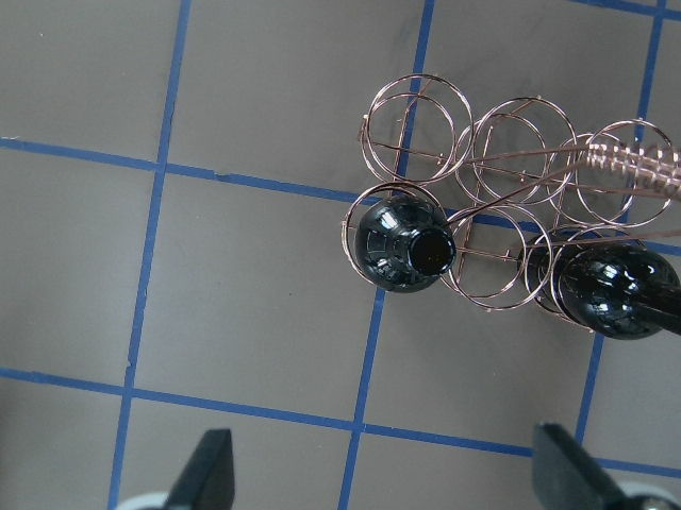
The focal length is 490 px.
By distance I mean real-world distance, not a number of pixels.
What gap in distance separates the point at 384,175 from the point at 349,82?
0.333 feet

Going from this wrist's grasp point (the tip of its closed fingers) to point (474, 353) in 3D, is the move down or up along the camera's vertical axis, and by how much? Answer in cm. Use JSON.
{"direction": "down", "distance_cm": 4.8}

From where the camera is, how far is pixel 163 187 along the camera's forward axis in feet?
1.66

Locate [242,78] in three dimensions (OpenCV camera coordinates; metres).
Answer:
(-0.106, -0.177, 0.499)

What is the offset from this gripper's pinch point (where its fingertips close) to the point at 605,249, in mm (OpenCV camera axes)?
(190, -62, 220)

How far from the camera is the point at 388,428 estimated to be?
1.725ft

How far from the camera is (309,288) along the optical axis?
514 mm

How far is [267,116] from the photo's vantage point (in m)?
0.50

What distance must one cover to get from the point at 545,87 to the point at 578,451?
1.516 feet

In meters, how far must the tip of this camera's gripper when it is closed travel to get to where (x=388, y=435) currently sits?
0.39

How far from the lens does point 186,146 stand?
503 millimetres

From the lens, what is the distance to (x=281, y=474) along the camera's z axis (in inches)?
20.74

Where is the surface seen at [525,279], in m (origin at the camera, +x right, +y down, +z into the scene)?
(0.171, 0.027, 0.471)

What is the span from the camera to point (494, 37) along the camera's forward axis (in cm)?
50.1

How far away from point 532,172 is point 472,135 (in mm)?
123

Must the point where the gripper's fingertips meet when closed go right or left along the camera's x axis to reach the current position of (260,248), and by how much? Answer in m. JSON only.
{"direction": "left", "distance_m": 0.101}

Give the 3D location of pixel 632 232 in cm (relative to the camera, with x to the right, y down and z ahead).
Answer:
(30.1, -2.1, 51.7)

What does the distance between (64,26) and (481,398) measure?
0.58 m

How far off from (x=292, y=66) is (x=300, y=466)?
42.1cm

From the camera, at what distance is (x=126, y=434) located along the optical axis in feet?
1.71

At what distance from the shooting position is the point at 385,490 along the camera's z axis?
53.0cm

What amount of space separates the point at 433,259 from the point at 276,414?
33.7 centimetres
